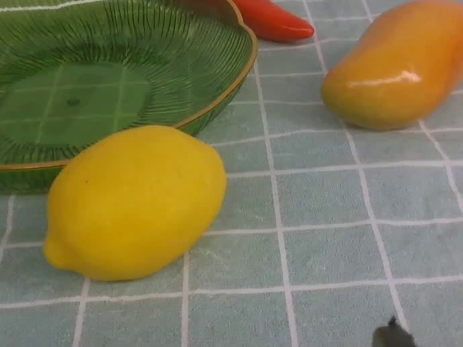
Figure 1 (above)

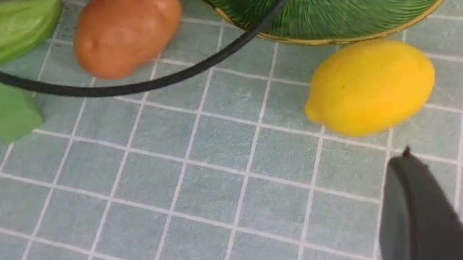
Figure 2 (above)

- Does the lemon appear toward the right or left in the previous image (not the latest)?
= left
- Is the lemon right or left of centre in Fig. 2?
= right
